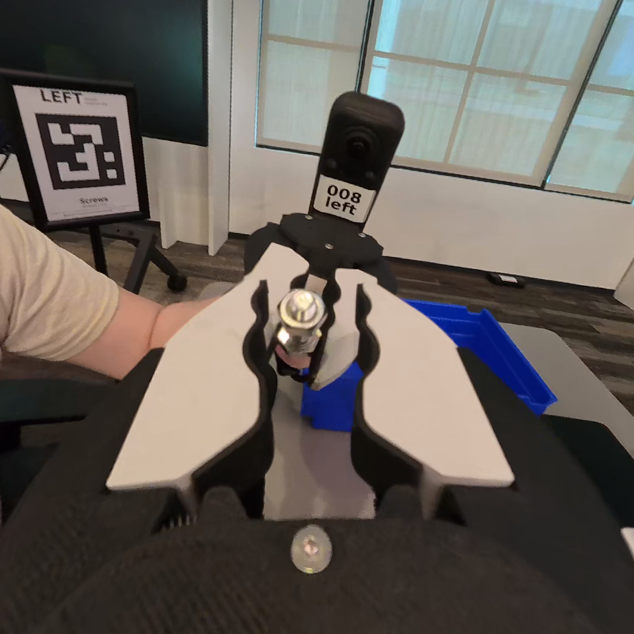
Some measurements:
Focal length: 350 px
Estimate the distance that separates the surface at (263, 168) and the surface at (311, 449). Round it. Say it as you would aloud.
Two hundred sixty-six centimetres
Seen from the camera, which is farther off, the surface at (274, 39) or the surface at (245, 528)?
The surface at (274, 39)
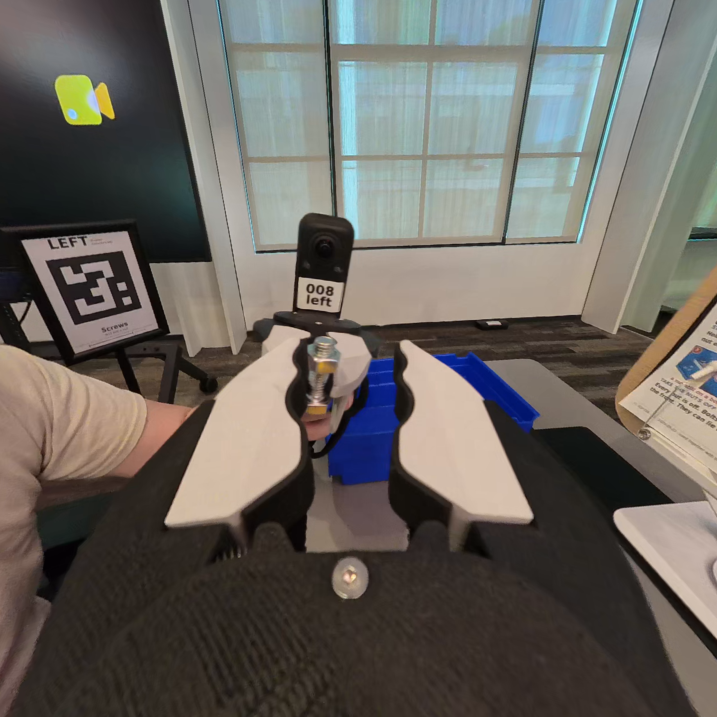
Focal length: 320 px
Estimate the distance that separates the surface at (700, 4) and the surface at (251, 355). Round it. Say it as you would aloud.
Three hundred ninety-three centimetres
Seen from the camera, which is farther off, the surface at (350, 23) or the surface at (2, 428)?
The surface at (350, 23)
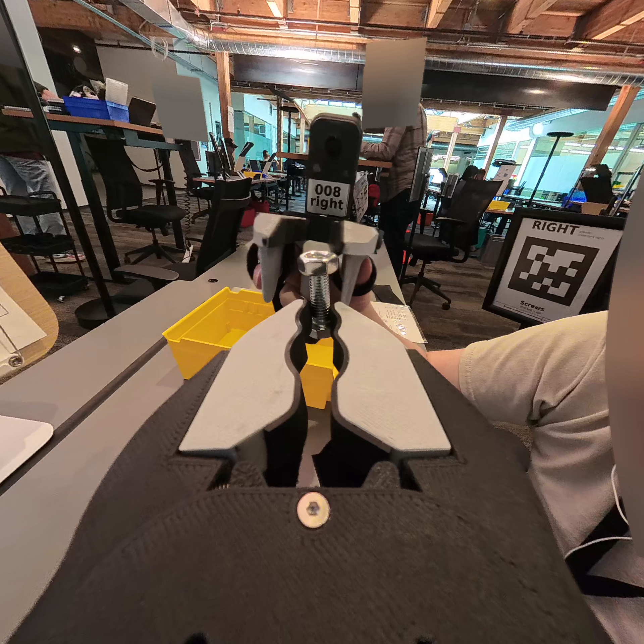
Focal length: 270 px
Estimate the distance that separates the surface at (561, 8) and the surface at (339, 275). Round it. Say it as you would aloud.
Seven hundred six centimetres
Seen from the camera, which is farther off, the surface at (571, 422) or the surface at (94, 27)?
The surface at (94, 27)
